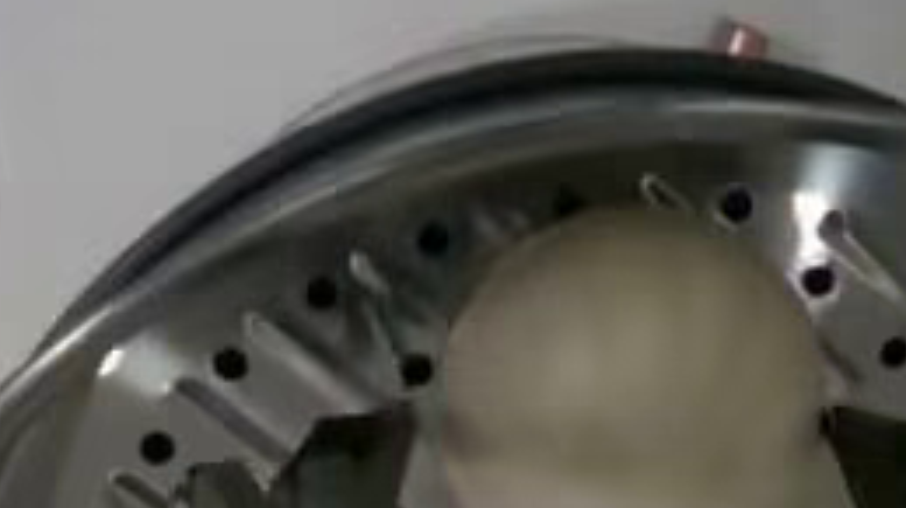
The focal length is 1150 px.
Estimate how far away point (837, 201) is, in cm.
23.8
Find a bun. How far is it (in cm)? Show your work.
Pixel: (631, 369)
Endpoints: (439, 371), (834, 371)
Apparent size = 834 - 439 = 395 px
True size ≈ 8.2 cm
Distance = focal length × true size / apparent size = 1150 × 8.2 / 395 = 23.9 cm
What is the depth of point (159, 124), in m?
0.361
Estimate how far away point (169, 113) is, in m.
0.361
